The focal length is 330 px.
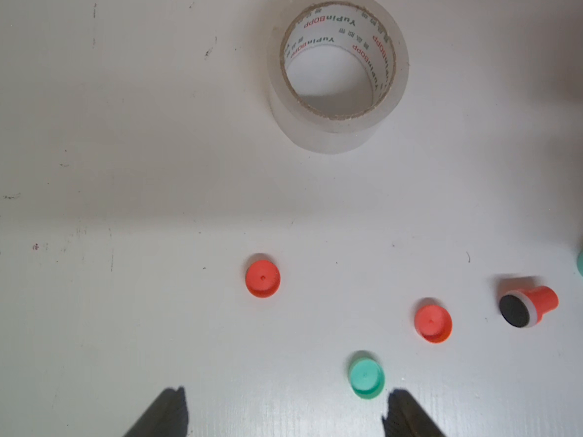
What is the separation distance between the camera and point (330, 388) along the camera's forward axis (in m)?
0.25

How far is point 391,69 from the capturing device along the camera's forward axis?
235mm

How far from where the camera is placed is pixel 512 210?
270mm

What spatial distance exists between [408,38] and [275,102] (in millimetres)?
133

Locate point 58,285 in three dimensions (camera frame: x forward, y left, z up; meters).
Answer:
(0.245, 0.174, -0.047)

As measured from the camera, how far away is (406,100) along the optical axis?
274 millimetres

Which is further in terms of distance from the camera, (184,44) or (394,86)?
(184,44)

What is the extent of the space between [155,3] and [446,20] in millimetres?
245

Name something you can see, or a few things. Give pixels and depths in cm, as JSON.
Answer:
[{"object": "bare red stamp", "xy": [526, 307], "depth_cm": 23.8}, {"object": "red cap", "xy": [263, 278], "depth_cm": 25.0}, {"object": "green cap", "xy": [366, 376], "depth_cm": 24.8}]

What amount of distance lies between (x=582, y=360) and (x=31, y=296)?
42.4 cm

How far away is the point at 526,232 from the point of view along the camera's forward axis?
269 mm

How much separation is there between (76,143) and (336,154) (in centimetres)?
20.5

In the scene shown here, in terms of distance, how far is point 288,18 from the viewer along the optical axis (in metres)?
0.23

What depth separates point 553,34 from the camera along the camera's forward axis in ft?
0.94

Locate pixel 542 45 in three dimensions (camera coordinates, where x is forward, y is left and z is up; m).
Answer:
(0.286, -0.215, 0.139)

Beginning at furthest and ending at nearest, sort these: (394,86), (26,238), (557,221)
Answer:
(557,221) > (26,238) > (394,86)

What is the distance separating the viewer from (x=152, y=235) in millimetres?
252

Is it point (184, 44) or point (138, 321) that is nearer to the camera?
point (138, 321)
